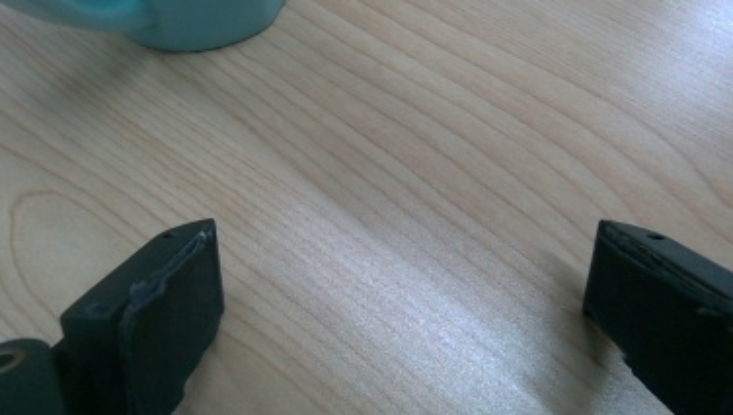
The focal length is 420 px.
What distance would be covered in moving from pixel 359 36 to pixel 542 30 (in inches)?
2.49

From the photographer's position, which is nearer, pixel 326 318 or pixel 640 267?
pixel 640 267

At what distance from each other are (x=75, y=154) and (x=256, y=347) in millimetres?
80

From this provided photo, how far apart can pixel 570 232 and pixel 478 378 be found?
0.149 feet

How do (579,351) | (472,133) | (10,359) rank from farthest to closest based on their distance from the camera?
(472,133)
(579,351)
(10,359)

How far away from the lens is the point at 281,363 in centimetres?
9.3

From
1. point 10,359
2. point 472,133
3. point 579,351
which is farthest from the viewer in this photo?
point 472,133

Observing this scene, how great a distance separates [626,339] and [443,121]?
2.96 inches

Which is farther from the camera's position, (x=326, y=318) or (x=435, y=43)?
(x=435, y=43)

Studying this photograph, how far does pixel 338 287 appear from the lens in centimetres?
10.2

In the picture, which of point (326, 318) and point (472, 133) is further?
point (472, 133)

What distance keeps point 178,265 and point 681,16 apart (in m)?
0.181

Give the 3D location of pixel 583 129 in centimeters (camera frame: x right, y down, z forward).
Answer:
(6.4, -2.3, 12.6)

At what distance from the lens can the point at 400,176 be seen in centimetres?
11.7

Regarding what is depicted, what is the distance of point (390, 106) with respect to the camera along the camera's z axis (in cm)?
13.0

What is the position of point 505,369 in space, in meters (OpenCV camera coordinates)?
(0.031, 0.036, 0.093)

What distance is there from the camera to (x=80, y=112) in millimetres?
129

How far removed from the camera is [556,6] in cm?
15.3

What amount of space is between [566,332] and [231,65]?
125 millimetres

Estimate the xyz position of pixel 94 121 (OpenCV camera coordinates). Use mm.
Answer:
(-82, -26, 127)

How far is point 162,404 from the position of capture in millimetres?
67

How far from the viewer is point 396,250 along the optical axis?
10.7 centimetres

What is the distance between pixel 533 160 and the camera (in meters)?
0.120
